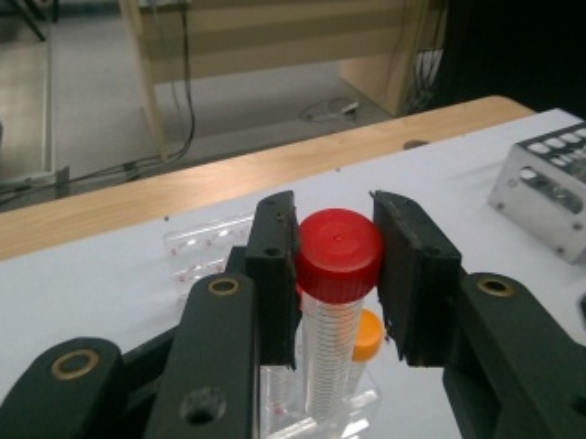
Q: The spot at (445, 253) is less than 18 cm from camera, true?
A: Yep
Q: Judging by depth only, is the spot at (458, 273) nearer to the viewer than the spot at (572, 185)?
A: Yep
Q: I'd like the distance from the camera to the spot at (215, 202).
A: 44.5 cm
Q: is the spot at (564, 202) behind the spot at (442, 92) depth-wise
A: Nope
Q: So how far away from us is the spot at (480, 145) in this picture?
A: 51.8 cm
